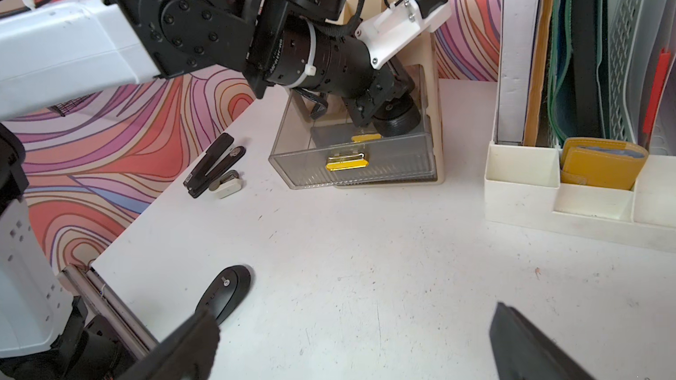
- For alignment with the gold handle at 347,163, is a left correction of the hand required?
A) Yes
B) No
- A
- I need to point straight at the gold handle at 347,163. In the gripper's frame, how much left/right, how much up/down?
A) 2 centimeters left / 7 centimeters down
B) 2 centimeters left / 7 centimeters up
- A
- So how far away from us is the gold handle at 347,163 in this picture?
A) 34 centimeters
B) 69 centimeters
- A
